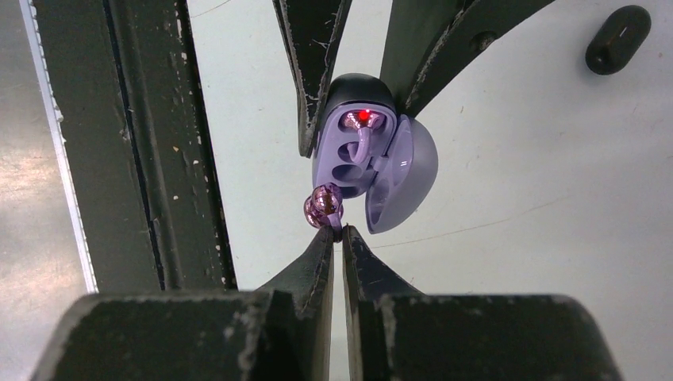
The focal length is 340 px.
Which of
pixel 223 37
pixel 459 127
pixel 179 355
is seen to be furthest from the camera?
pixel 459 127

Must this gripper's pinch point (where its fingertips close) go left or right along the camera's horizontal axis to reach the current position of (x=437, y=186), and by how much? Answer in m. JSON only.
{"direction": "right", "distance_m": 0.099}

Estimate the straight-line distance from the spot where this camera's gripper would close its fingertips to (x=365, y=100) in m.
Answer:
0.058

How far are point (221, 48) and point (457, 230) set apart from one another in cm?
28.6

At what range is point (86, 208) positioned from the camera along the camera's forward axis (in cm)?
31.1

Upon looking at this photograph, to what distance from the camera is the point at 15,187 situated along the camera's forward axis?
0.306 metres

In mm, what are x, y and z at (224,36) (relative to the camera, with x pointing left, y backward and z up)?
(104, -309, 141)

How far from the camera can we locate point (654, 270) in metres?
0.370

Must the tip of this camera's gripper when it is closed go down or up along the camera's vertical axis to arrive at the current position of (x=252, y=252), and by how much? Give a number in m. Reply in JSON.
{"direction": "down", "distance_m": 0.042}

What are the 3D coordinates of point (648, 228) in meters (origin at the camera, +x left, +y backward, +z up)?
(-0.333, -0.364, -0.040)

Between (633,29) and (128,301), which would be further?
(633,29)

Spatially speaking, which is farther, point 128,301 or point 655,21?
point 655,21

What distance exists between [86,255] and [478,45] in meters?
0.367

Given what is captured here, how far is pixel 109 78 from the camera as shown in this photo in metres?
0.300

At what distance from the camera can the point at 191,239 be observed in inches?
12.77

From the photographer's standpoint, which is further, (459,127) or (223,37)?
(459,127)

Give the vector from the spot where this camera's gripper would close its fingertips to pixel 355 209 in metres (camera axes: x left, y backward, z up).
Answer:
(-0.016, -0.187, -0.001)

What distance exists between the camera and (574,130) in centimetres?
34.4

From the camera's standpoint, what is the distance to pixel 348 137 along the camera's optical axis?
0.131 m

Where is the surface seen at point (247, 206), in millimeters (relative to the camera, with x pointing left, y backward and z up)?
(88, -328, -14)

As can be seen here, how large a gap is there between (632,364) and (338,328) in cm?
33.8

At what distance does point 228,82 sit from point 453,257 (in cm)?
27.8

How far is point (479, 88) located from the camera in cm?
33.2

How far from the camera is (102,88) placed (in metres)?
0.301

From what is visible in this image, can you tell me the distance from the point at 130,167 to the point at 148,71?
3.45 inches

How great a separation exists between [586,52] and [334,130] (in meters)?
0.335

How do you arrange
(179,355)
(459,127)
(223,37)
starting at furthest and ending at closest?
1. (459,127)
2. (223,37)
3. (179,355)
